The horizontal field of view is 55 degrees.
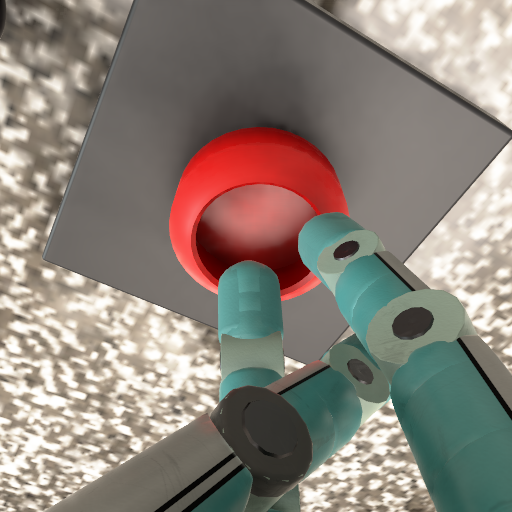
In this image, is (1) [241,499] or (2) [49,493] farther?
(2) [49,493]

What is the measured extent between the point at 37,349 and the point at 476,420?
0.232 metres

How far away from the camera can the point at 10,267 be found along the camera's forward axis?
0.718 ft

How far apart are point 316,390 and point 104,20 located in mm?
140

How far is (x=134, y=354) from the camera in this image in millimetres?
249

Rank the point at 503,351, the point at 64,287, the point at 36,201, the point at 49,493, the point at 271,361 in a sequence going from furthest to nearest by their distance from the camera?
the point at 49,493 > the point at 503,351 > the point at 64,287 > the point at 36,201 > the point at 271,361

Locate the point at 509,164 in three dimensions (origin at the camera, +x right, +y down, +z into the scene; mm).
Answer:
(99, -36, 191)

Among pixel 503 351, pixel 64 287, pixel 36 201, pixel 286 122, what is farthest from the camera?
pixel 503 351

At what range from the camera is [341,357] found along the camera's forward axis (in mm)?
107

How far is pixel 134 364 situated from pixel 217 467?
0.639 ft

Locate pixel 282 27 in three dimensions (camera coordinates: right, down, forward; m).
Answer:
(0.008, -0.069, 0.147)

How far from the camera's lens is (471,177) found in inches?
6.86

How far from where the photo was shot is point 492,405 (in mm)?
64

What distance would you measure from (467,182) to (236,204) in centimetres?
8.4

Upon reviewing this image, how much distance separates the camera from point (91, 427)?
28.2 centimetres

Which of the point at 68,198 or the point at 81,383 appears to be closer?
the point at 68,198

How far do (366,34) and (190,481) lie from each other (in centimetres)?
15.2

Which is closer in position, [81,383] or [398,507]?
[81,383]

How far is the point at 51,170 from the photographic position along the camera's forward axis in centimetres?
19.3

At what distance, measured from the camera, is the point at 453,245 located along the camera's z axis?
0.694 ft

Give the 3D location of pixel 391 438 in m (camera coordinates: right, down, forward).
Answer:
(0.080, 0.107, 0.286)

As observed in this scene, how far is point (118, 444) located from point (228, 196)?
0.634 feet

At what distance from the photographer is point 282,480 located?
0.242 ft
